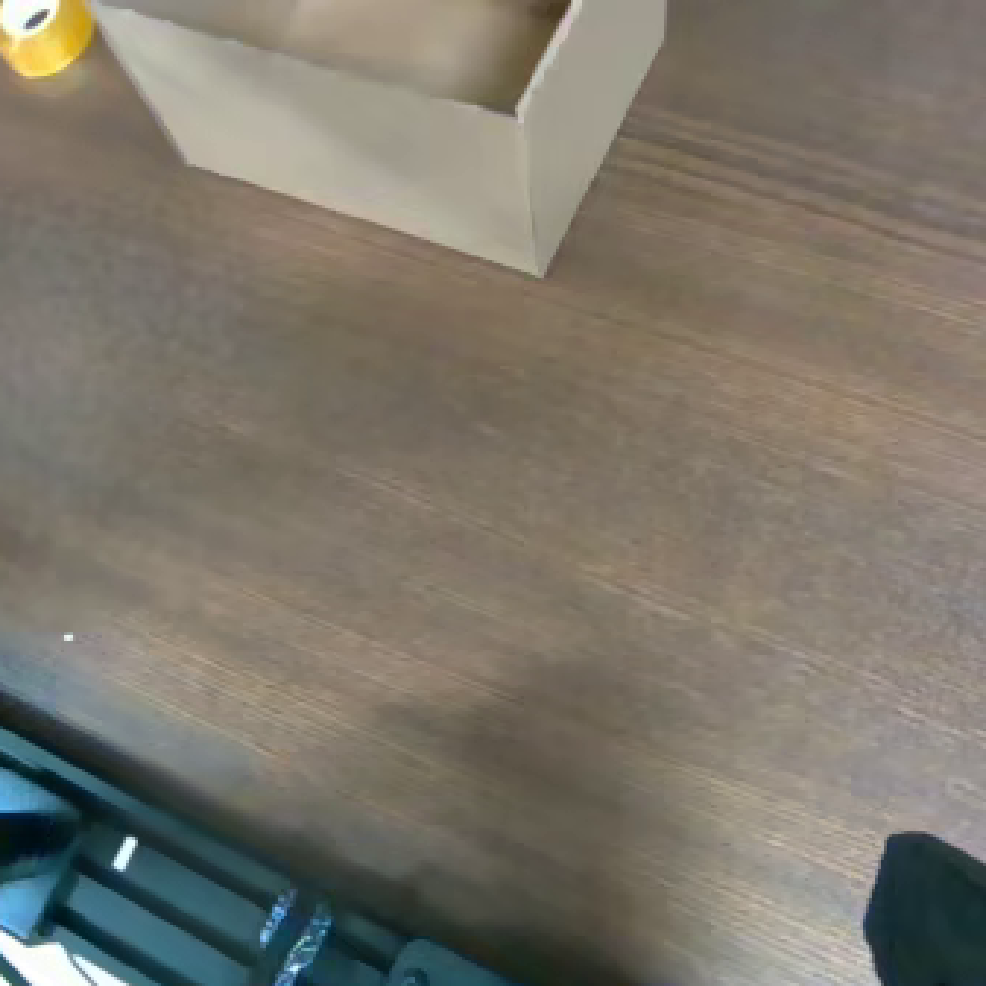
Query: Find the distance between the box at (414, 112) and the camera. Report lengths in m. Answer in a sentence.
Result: From the lens, the box is about 0.338 meters away.
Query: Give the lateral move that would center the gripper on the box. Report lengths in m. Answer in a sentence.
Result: Relative to the jaws, the side-to-side position of the box is 0.005 meters to the left.
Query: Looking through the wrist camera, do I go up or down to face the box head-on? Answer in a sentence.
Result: To line up on the box, the camera view shows the gripper should go up.
